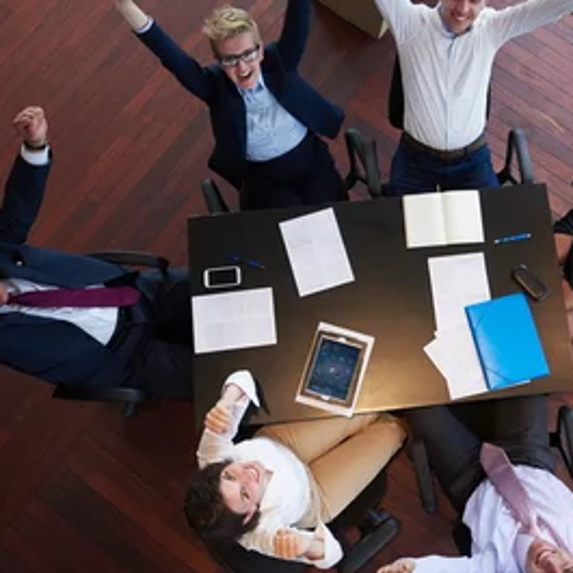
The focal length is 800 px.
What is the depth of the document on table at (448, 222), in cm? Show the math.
Edges: (404, 223), (482, 216)
True size across the view ≈ 26.1 cm
Size in pixels = √((482 − 404)² + (223 − 216)²) = 78 px
Depth = focal length × true size / size in pixels = 800 × 26.1 / 78 = 267.7 cm
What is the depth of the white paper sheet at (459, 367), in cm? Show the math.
Edges: (443, 328), (465, 398)
True size across the view ≈ 23.1 cm
Size in pixels = √((465 − 443)² + (398 − 328)²) = 73 px
Depth = focal length × true size / size in pixels = 800 × 23.1 / 73 = 253.2 cm
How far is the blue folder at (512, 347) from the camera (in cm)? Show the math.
Edges: (495, 298), (520, 385)
True size across the view ≈ 28.6 cm
Size in pixels = √((520 − 495)² + (385 − 298)²) = 91 px
Depth = focal length × true size / size in pixels = 800 × 28.6 / 91 = 251.4 cm
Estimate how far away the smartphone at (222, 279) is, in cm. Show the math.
Edges: (202, 279), (242, 276)
True size across the view ≈ 13.1 cm
Size in pixels = √((242 − 202)² + (279 − 276)²) = 40 px
Depth = focal length × true size / size in pixels = 800 × 13.1 / 40 = 262.0 cm
